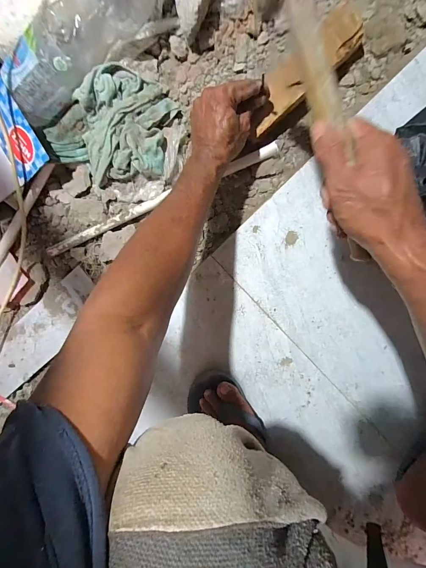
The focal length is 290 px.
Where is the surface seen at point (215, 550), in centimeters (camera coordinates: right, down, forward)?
(0.1, 10.5, 11.4)

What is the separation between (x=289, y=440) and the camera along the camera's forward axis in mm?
520

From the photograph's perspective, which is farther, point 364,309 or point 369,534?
point 364,309

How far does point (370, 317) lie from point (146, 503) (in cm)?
46.0

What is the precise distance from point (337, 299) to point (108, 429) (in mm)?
417

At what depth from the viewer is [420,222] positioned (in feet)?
0.786

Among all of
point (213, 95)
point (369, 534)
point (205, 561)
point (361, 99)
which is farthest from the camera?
point (361, 99)

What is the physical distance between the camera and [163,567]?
110mm

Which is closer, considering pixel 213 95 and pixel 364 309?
pixel 213 95

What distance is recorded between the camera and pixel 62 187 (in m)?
0.536

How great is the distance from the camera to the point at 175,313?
20.10 inches

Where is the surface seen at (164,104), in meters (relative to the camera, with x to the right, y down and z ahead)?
(-0.078, -0.288, 0.463)

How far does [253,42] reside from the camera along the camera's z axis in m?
0.470

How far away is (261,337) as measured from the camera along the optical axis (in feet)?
1.649

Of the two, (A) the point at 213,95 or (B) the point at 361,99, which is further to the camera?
(B) the point at 361,99

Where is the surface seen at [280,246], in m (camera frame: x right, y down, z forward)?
(0.112, -0.061, 0.477)

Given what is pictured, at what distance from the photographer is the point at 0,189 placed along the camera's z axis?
52.7 cm

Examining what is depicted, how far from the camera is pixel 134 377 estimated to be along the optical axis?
0.648ft

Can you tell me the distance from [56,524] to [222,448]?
80mm

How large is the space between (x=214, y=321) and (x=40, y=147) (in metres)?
0.402

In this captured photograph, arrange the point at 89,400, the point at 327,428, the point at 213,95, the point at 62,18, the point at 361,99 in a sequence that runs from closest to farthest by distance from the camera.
the point at 89,400 < the point at 213,95 < the point at 62,18 < the point at 361,99 < the point at 327,428

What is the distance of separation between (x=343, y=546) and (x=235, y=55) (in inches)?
27.37

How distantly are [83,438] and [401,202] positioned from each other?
0.909ft
